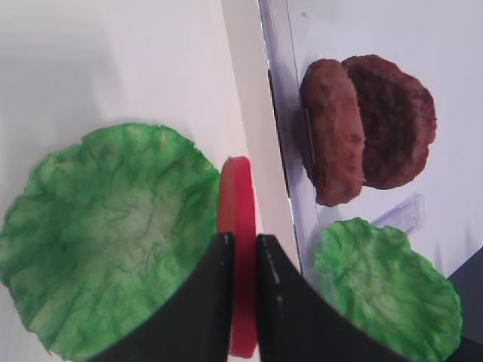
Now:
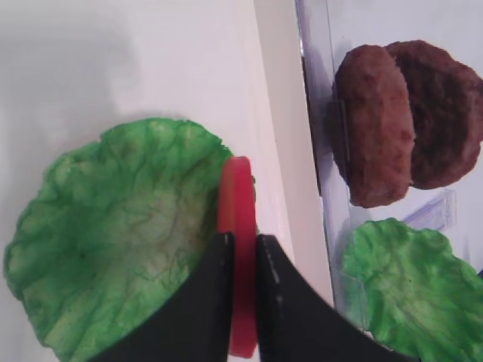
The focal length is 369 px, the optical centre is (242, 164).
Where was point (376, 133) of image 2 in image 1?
[332, 137]
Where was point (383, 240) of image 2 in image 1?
[351, 239]
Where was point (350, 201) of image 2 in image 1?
[316, 201]
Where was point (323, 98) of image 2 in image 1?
[291, 107]
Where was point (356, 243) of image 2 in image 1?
[326, 242]
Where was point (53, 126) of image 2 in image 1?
[39, 131]
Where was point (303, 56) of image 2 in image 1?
[269, 70]
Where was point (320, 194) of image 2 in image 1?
[289, 196]
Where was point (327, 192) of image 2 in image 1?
[298, 194]
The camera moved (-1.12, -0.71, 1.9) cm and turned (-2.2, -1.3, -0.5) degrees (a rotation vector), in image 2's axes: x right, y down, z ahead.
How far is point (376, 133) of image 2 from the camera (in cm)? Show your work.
Same point in image 1: (332, 137)
Lens distortion: small
Corrected for the turn = (332, 137) rotated by (2.2, 1.3, 0.5) degrees = (342, 123)
Shift in x = 342 - 376 = -34 px
Pixels from centre = 342 - 242 = 100 px
Depth = (focal length * move right - pixels from centre * move ahead) / shift = (369 * (-1.12) - 100 * 1.9) / (-34) = (-413.28 - 190) / (-34) = -603.28 / (-34) = 17.7 cm
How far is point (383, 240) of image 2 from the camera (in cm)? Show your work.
Same point in image 1: (351, 239)
Lens distortion: small
Corrected for the turn = (351, 239) rotated by (2.2, 1.3, 0.5) degrees = (359, 226)
Shift in x = 359 - 383 = -24 px
Pixels from centre = 359 - 242 = 117 px
Depth = (focal length * move right - pixels from centre * move ahead) / shift = (369 * (-1.12) - 117 * 1.9) / (-24) = (-413.28 - 222.3) / (-24) = -635.58 / (-24) = 26.5 cm
